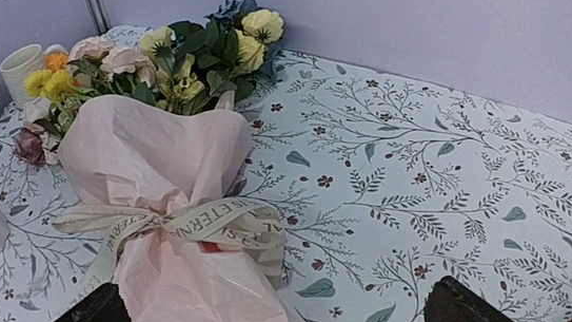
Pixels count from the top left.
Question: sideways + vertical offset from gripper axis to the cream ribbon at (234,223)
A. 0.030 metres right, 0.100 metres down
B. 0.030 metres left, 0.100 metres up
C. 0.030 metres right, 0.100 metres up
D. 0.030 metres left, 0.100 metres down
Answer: D. 0.030 metres left, 0.100 metres down

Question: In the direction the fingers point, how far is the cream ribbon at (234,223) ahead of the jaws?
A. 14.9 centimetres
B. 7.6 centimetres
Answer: A. 14.9 centimetres

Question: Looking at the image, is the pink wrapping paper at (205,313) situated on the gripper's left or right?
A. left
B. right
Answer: A. left

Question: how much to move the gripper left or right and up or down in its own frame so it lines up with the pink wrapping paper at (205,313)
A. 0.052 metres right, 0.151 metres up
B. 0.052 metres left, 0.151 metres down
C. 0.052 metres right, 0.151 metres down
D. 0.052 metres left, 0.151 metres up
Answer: B. 0.052 metres left, 0.151 metres down

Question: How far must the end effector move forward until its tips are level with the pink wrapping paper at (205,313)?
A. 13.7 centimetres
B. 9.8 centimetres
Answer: B. 9.8 centimetres

